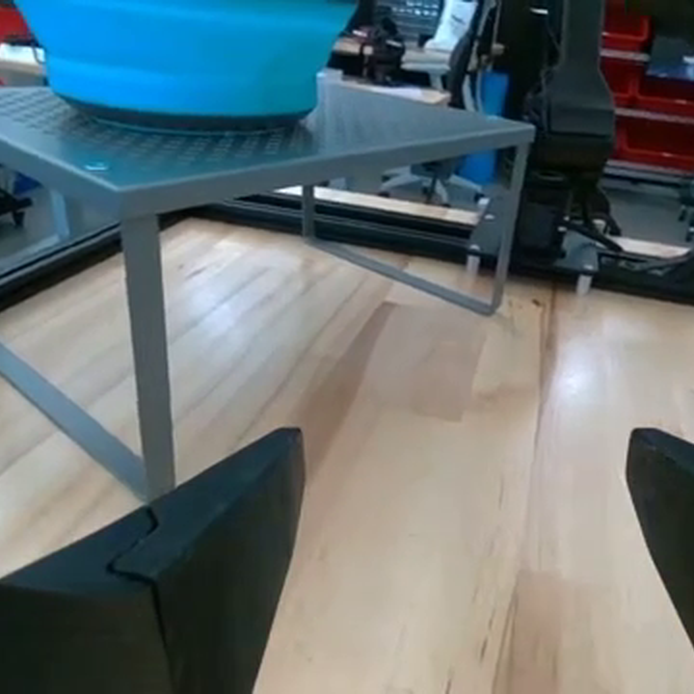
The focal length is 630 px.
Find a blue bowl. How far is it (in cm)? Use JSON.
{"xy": [162, 64], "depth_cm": 28.0}
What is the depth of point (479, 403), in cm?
40.9
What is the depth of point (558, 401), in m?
0.421
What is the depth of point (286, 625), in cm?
25.1
